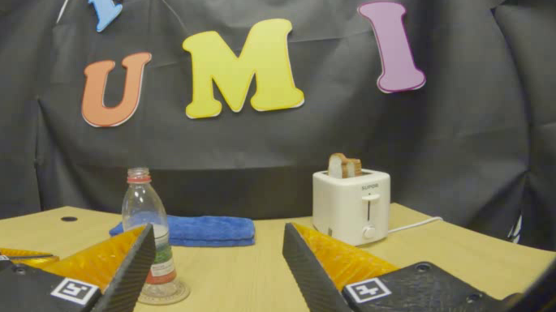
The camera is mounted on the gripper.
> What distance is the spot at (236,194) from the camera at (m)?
The spot at (236,194) sits about 0.754m away.
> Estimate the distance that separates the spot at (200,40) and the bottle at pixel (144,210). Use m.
They're about 0.694m apart.
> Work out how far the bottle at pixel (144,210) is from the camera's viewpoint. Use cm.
30.0cm or so.
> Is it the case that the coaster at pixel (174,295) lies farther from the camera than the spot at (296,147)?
No
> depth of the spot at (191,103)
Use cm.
Around 76.7cm.
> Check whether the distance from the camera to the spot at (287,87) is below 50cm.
No
